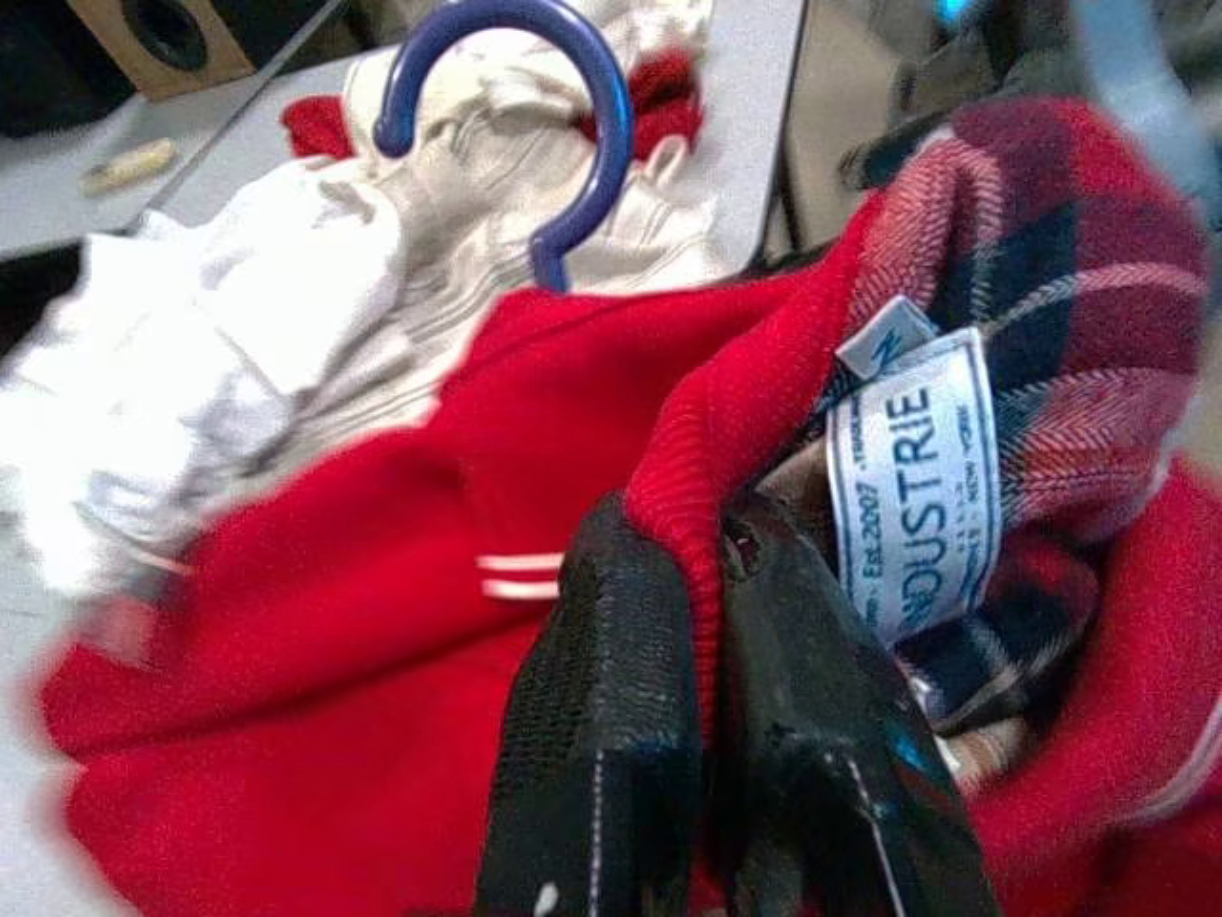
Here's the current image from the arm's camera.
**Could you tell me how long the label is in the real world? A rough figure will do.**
~0.03 meters

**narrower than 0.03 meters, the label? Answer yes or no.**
Yes

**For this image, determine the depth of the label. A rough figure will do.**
~0.09 meters

